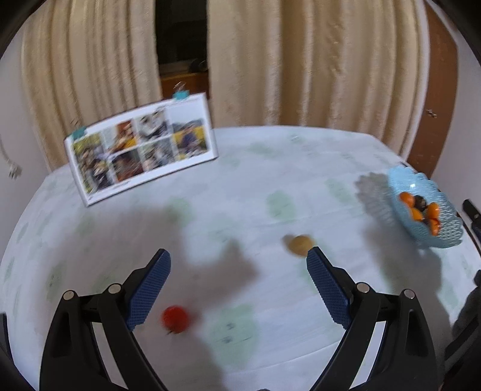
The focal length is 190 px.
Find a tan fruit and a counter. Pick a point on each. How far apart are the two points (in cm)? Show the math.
Tan fruit: pixel (300, 245), depth: about 20.2 cm
Counter: pixel (240, 168), depth: about 35.1 cm
Difference in the image plane: about 13.0 cm
Depth difference = 35.1 - 20.2 = 14.9 cm
Distance = sqrt(difference in the image plane^2 + depth difference^2) = sqrt(13.0^2 + 14.9^2) = 19.8 cm
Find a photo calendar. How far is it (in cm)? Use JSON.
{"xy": [141, 147], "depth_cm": 30.0}
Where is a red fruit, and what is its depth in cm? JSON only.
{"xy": [176, 319], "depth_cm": 13.6}
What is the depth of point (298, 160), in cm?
37.5
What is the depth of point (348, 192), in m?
0.30
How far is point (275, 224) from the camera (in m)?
0.25
